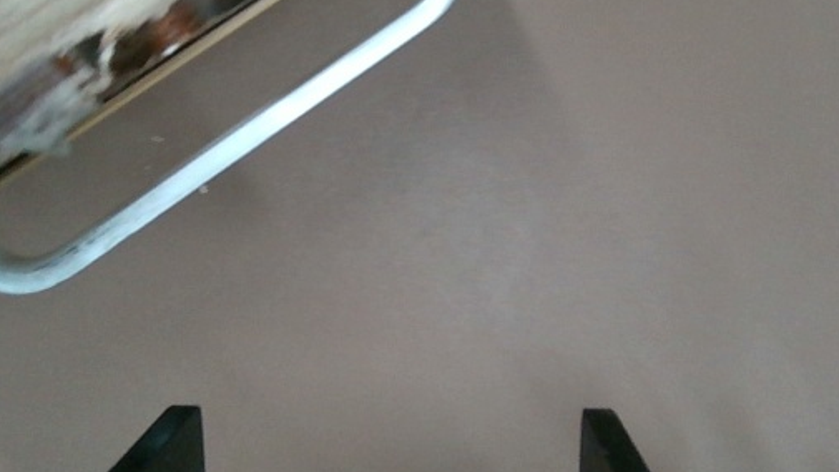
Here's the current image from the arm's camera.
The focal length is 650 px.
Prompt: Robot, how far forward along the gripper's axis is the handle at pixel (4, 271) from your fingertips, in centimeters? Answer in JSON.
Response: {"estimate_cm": 1.6}

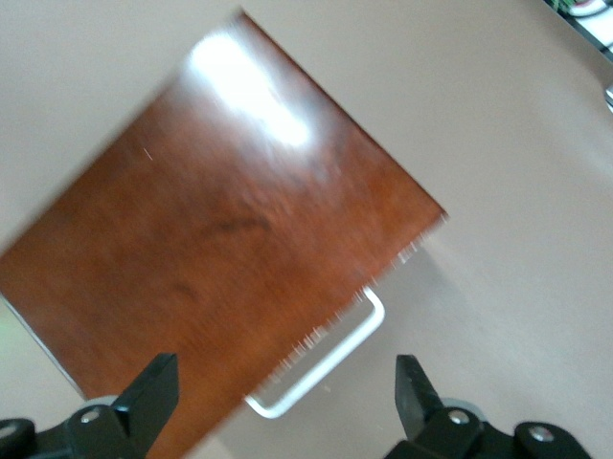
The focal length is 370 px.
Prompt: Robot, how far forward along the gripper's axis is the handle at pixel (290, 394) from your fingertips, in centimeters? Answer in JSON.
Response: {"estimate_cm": 33.4}

